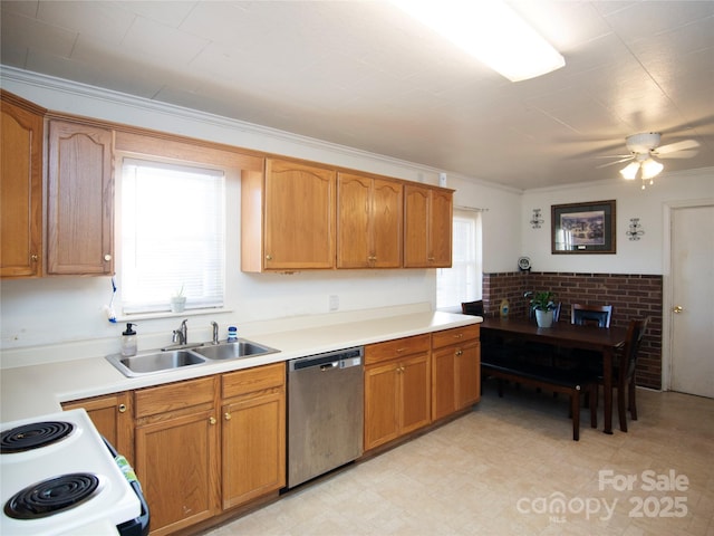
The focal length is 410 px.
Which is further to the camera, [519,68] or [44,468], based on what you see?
[519,68]

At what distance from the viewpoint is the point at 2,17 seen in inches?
63.9

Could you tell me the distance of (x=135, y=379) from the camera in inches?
73.7

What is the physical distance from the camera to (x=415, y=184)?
3650 millimetres

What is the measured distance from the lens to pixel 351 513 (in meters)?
2.33

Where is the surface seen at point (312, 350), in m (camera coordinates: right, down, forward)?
(-0.27, 0.50, 2.52)

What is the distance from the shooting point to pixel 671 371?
4508 millimetres

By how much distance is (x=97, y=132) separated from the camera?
205cm

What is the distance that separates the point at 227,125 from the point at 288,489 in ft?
7.85

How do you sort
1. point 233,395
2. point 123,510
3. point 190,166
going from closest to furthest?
1. point 123,510
2. point 233,395
3. point 190,166

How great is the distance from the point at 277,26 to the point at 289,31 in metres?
0.06

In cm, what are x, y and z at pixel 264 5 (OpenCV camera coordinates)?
(-35, -100, 156)

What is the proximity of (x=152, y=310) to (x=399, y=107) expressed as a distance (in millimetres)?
1981

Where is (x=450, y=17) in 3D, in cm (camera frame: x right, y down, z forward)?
(35, -94, 153)

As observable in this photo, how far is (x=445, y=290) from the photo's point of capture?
4602 millimetres

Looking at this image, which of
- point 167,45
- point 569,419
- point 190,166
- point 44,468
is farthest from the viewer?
point 569,419

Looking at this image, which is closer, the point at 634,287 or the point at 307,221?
the point at 307,221

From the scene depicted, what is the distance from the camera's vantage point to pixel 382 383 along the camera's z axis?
2953 millimetres

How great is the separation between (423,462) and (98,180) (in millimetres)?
2674

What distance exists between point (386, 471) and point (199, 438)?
133 cm

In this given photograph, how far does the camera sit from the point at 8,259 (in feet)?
5.76

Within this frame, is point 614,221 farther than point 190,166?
Yes

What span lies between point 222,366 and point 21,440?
0.94 meters
